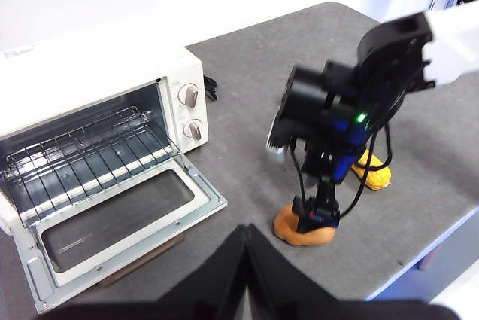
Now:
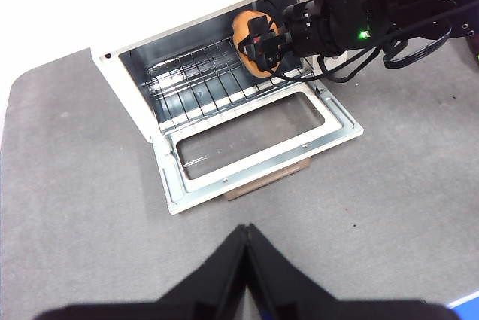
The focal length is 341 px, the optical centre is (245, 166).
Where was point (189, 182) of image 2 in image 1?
[59, 275]
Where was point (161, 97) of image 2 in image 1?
[21, 183]
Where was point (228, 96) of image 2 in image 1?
[97, 178]
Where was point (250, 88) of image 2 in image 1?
[120, 168]
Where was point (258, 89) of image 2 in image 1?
[127, 169]
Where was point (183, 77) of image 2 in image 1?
[46, 160]
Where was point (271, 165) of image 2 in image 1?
[147, 245]
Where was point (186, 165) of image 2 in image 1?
[55, 256]
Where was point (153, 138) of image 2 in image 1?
[14, 230]
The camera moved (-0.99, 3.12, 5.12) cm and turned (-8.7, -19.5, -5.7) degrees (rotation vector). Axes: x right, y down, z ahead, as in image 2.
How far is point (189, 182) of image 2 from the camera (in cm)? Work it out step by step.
Match in image 1: (59, 275)
Lens distortion: small
With the camera's turn undone = (59, 275) rotated by (8.7, 19.5, 5.7) degrees = (188, 200)
Disparity in y = 200 - 182 = 18 px
Pixels from centre = 200 - 166 = 34 px
Depth = (focal length × move down - pixels from centre × move ahead) / disparity = (341 × 3.12 - 34 × 5.12) / 18 = (1063.92 - 174.08) / 18 = 889.84 / 18 = 49.4 cm
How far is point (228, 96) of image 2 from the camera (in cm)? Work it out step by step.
Match in image 1: (97, 178)
Lens distortion: small
With the camera's turn undone = (97, 178) rotated by (8.7, 19.5, 5.7) degrees = (223, 119)
Disparity in y = 119 - 96 = 23 px
Pixels from centre = 119 - 166 = -47 px
Depth = (focal length × move down - pixels from centre × move ahead) / disparity = (341 × 3.12 - (-47) × 5.12) / 23 = (1063.92 - (-240.64)) / 23 = 1304.56 / 23 = 56.7 cm
